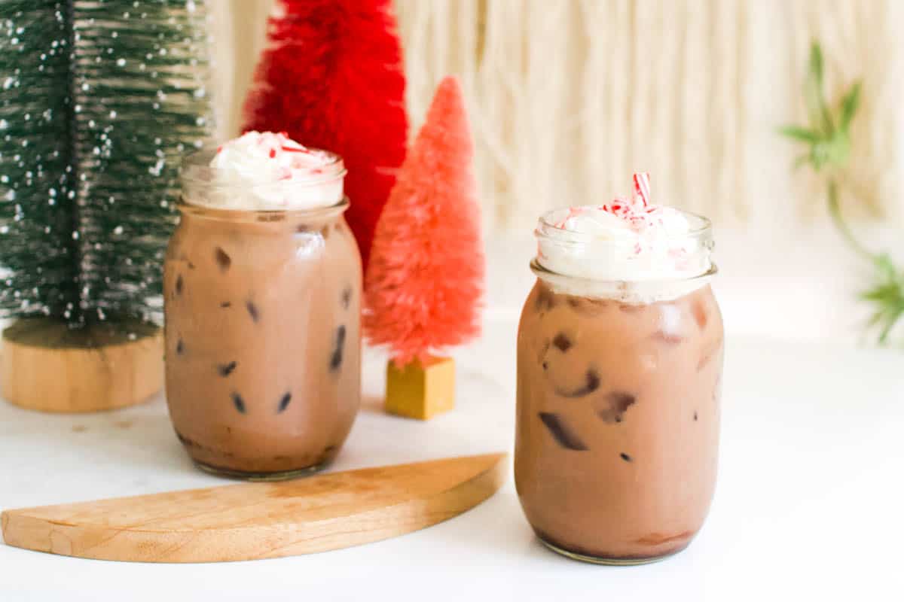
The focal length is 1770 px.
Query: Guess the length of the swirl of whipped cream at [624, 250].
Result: Measured end to end, the swirl of whipped cream at [624, 250] is approximately 6.4cm.
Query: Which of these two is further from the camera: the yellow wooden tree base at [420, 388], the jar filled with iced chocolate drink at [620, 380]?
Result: Between the jar filled with iced chocolate drink at [620, 380] and the yellow wooden tree base at [420, 388], the one that lies farther from the camera is the yellow wooden tree base.
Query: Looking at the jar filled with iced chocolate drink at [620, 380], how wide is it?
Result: The width across the jar filled with iced chocolate drink at [620, 380] works out to 7.5cm.
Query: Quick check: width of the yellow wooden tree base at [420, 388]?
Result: Width-wise, the yellow wooden tree base at [420, 388] comes in at 2.8cm.
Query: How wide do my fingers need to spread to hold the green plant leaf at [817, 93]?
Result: Side to side, the width of the green plant leaf at [817, 93] is about 1.1cm.
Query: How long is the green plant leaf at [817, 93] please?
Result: The estimated length of the green plant leaf at [817, 93] is 5.1cm.
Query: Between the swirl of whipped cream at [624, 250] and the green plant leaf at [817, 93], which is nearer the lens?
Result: Measured from the camera, the closer of the green plant leaf at [817, 93] and the swirl of whipped cream at [624, 250] is the swirl of whipped cream.
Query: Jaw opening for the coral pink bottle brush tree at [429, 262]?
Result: Measured across, the coral pink bottle brush tree at [429, 262] comes to 5.1cm.
